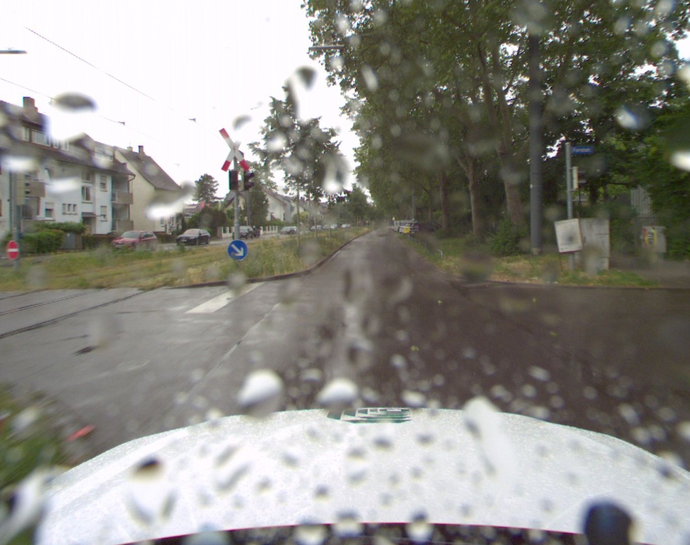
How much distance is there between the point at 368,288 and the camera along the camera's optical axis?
39.7ft

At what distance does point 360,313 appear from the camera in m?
8.78

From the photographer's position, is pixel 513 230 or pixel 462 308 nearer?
pixel 462 308

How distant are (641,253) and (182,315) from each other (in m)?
14.8

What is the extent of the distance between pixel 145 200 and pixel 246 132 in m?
47.6

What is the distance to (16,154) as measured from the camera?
35.1 metres

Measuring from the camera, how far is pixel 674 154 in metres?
13.7

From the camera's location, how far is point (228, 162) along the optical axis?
46.4 feet

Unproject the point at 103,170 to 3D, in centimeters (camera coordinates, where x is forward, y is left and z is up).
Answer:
(4541, 2179, 923)

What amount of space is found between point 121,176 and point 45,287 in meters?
39.3

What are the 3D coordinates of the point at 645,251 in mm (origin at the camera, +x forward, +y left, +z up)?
(16308, -9973, 712)

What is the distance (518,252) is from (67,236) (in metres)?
29.0

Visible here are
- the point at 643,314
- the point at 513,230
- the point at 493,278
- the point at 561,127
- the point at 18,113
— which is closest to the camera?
the point at 643,314

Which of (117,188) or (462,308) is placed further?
(117,188)

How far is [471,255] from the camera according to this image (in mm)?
20280

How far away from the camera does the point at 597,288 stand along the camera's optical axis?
12.1 m

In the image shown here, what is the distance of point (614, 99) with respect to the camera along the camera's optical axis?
2068cm

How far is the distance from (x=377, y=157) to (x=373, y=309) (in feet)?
107

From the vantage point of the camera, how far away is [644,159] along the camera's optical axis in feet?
50.7

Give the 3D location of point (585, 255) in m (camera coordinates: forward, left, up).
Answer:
(14.82, -7.21, 0.52)

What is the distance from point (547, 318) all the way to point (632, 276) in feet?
20.2

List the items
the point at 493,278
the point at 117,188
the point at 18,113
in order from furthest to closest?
the point at 117,188 → the point at 18,113 → the point at 493,278

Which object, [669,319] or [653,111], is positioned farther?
[653,111]
